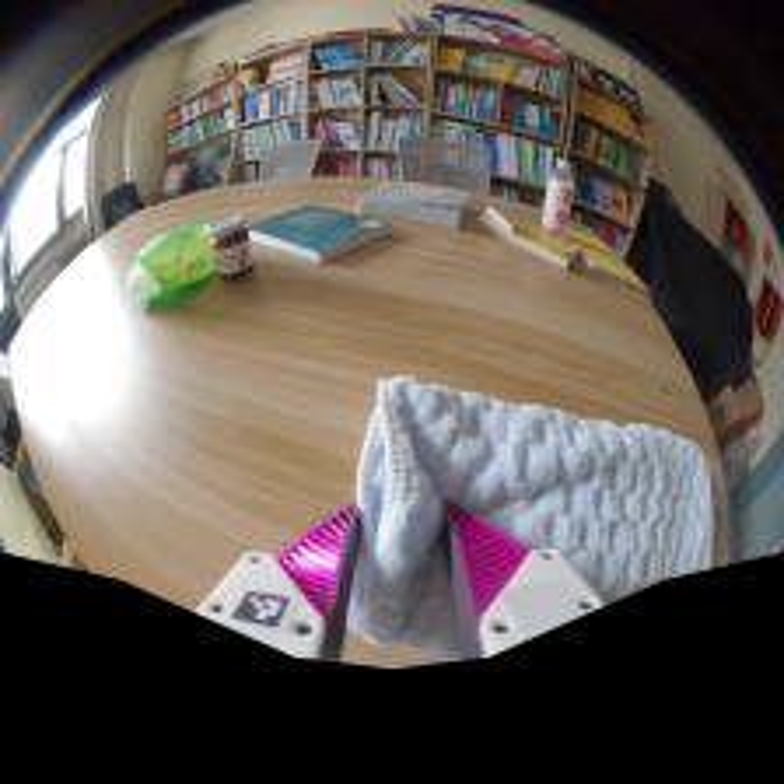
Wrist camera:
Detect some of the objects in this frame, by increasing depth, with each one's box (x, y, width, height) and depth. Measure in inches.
- brown jar: [210, 217, 42, 63]; 12.7 in
- green plastic bag: [126, 220, 91, 88]; 13.3 in
- teal book: [248, 206, 144, 56]; 17.9 in
- white bottle: [542, 161, 32, 73]; 20.1 in
- open book: [480, 206, 168, 88]; 22.0 in
- gray chair: [399, 140, 91, 52]; 43.7 in
- wooden bookshelf: [430, 35, 140, 171]; 58.6 in
- gray chair: [259, 140, 63, 42]; 60.3 in

